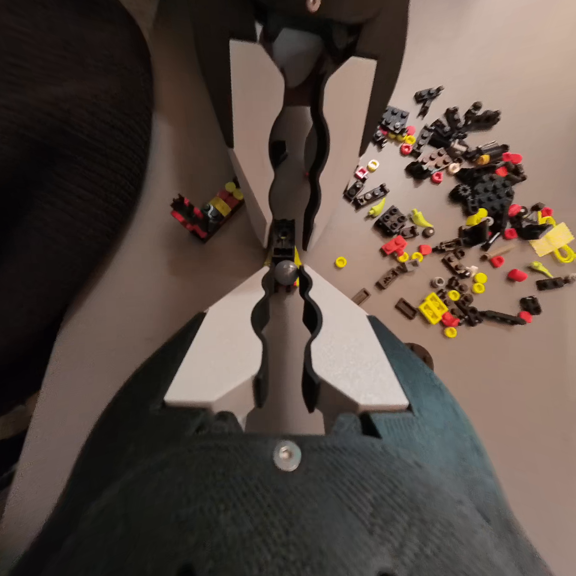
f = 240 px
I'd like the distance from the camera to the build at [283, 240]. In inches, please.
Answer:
I'd say 7 inches.
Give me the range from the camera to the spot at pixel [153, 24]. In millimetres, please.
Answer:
The depth is 208 millimetres.
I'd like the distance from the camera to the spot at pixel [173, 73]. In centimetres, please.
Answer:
Around 20 centimetres.
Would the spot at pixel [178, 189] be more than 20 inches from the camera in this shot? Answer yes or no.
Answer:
no
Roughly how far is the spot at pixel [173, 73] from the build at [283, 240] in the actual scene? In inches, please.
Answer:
Best guess: 7 inches.
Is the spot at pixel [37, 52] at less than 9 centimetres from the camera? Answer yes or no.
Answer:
no
